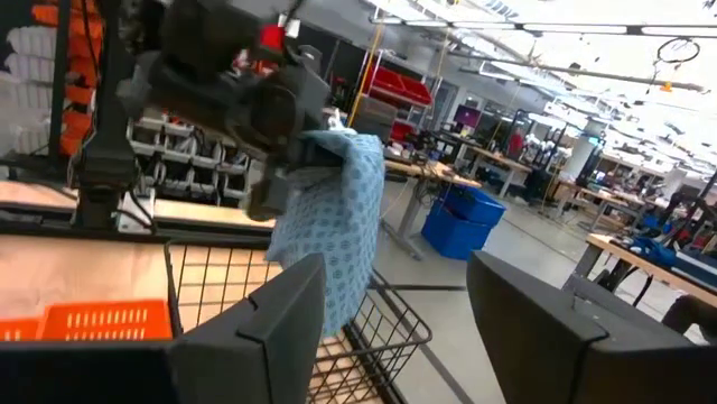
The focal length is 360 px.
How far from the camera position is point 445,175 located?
2797 mm

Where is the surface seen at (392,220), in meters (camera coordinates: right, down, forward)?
(0.321, 0.158, 3.566)

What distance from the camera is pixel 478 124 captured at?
5.275 meters

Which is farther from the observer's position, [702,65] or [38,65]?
[702,65]

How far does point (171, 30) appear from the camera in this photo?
255mm

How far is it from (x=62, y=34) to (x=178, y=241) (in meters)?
2.344

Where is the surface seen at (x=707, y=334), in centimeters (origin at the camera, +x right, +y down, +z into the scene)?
(209.3, 78.5, 215.3)

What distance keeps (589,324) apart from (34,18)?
10.699 feet

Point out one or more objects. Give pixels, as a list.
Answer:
- wire basket (370, 326)

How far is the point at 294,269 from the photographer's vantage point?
0.091 metres

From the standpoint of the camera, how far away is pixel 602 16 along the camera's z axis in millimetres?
3643

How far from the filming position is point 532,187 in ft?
17.956

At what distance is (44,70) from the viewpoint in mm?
2154

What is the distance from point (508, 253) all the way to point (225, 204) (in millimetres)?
2806

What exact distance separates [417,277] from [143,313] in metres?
2.403

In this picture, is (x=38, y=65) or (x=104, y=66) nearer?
(x=104, y=66)

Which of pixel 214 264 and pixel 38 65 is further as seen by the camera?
pixel 38 65

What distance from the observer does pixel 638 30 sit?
3528 millimetres
